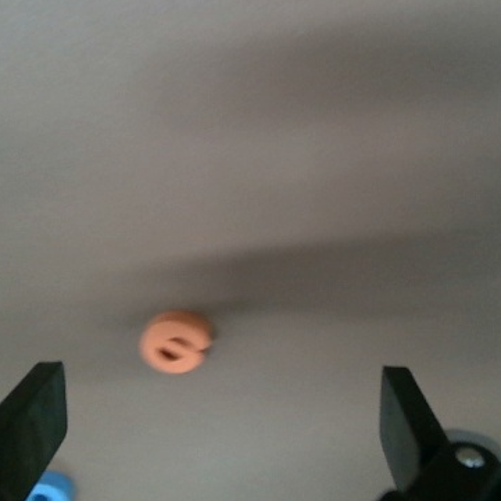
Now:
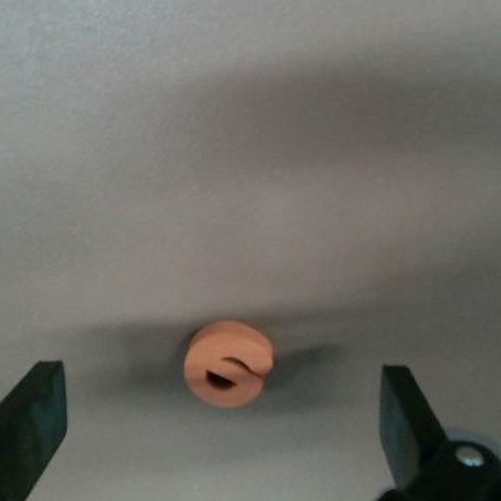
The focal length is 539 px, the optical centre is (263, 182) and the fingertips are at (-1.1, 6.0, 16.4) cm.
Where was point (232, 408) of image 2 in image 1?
[179, 373]
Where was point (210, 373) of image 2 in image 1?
[161, 350]
